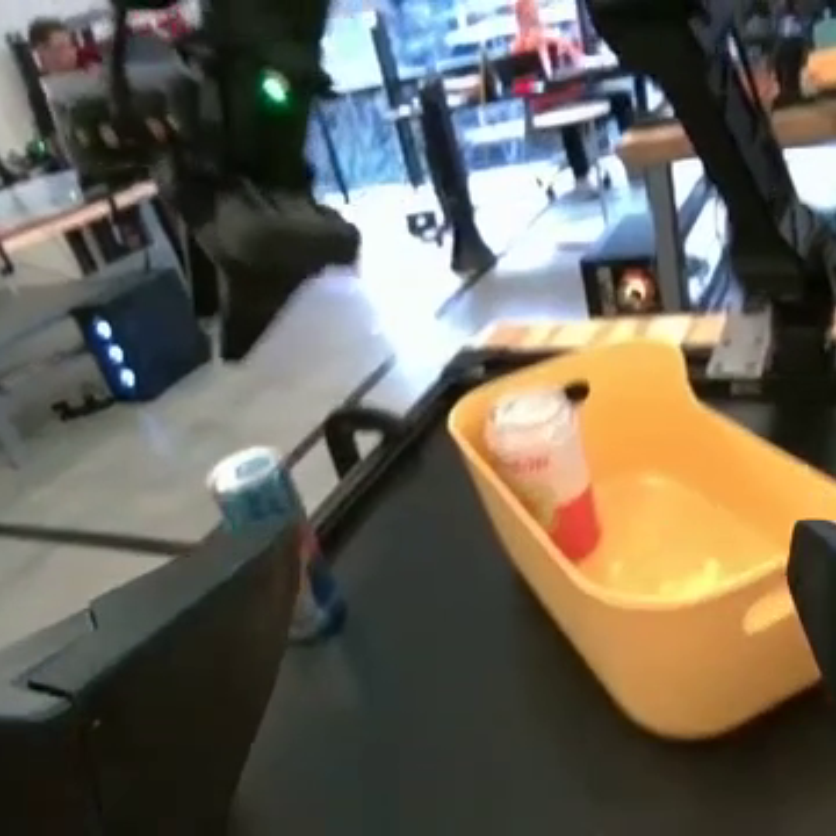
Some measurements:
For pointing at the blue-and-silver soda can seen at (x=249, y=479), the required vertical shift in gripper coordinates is down.
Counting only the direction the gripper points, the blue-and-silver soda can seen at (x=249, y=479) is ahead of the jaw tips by 37 cm.
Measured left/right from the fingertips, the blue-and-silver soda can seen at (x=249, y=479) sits 17 cm to the left.
